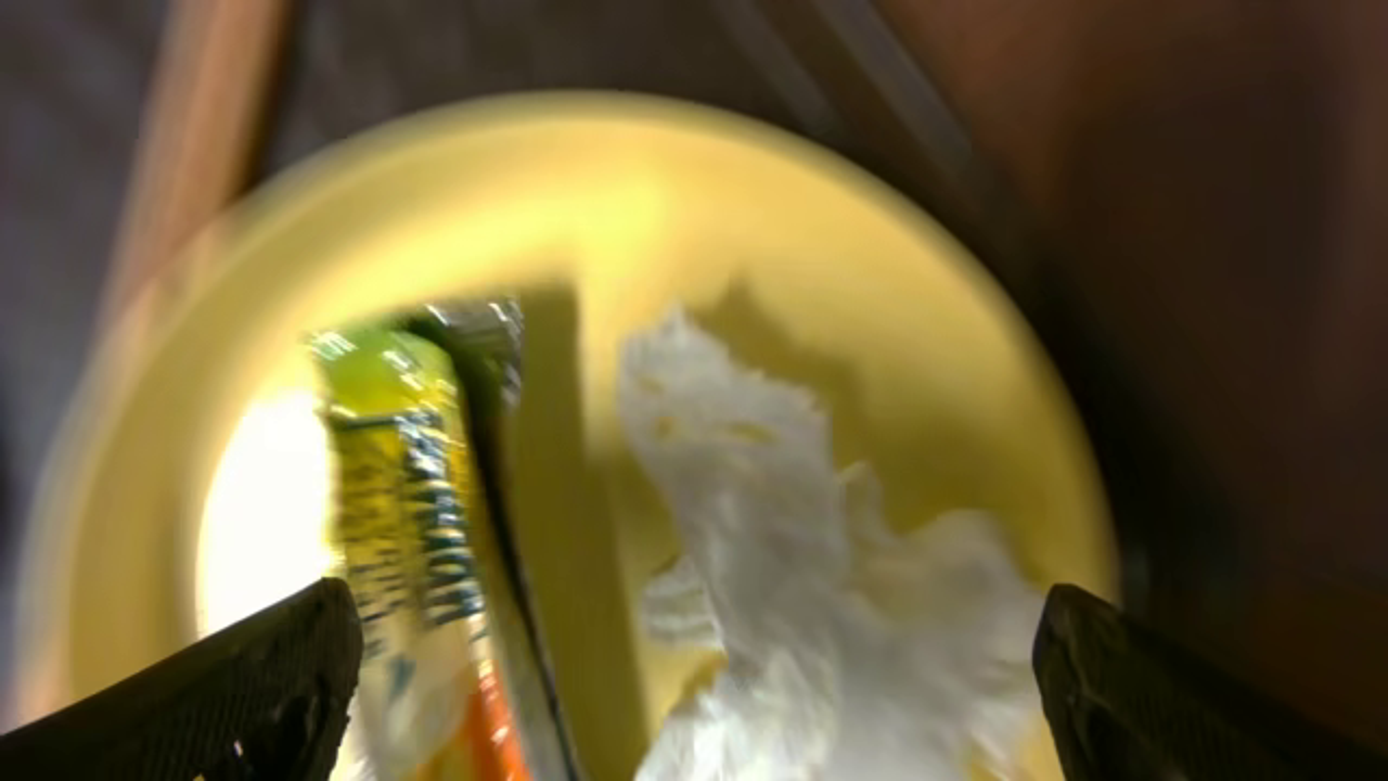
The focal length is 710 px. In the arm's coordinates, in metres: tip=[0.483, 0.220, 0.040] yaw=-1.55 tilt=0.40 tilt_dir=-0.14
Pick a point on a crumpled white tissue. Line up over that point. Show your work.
Crumpled white tissue: at (825, 586)
Where the gripper would land: (674, 566)
Gap right in the image ≈ 0.028 m
Gap up in the image ≈ -0.003 m
Image right, in the arm's axes = (cos(yaw), sin(yaw)) = (cos(-1.55), sin(-1.55)) = (0.021, -1.000)
Image up, in the arm's axes = (-sin(yaw), cos(yaw)) = (1.000, 0.021)
Move = gap right × image right + gap up × image up = 0.028 × (0.021, -1.000) + (-0.003) × (1.000, 0.021) = (-0.002, -0.028) m
Target = tip + move = (0.483, 0.220) + (-0.002, -0.028) = (0.481, 0.192) m
Length of the move = √((-0.002)² + (-0.028)²) = 0.028 m
Already lined up (within 0.02 m)? 0.028 ≥ 0.02, so no
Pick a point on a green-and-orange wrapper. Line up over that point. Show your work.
Green-and-orange wrapper: at (413, 541)
Where the gripper would land: (674, 566)
Gap right in the image ≈ -0.046 m
Gap up in the image ≈ 0.007 m
Image right, in the arm's axes = (cos(yaw), sin(yaw)) = (cos(-1.55), sin(-1.55)) = (0.021, -1.000)
Image up, in the arm's axes = (-sin(yaw), cos(yaw)) = (1.000, 0.021)
Move = gap right × image right + gap up × image up = -0.046 × (0.021, -1.000) + 0.007 × (1.000, 0.021) = (0.006, 0.046) m
Target = tip + move = (0.483, 0.220) + (0.006, 0.046) = (0.489, 0.266) m
Length of the move = √(0.006² + 0.046²) = 0.046 m
Already lined up (within 0.02 m)? 0.046 ≥ 0.02, so no
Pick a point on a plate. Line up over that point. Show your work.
Plate: at (649, 239)
Where the gripper would land: (674, 566)
Gap right in the image ≈ -0.005 m
Gap up in the image ≈ 0.060 m
Image right, in the arm's axes = (cos(yaw), sin(yaw)) = (cos(-1.55), sin(-1.55)) = (0.021, -1.000)
Image up, in the arm's axes = (-sin(yaw), cos(yaw)) = (1.000, 0.021)
Move = gap right × image right + gap up × image up = -0.005 × (0.021, -1.000) + 0.060 × (1.000, 0.021) = (0.060, 0.006) m
Target = tip + move = (0.483, 0.220) + (0.060, 0.006) = (0.543, 0.226) m
Length of the move = √(0.060² + 0.006²) = 0.060 m
Already lined up (within 0.02 m)? 0.060 ≥ 0.02, so no
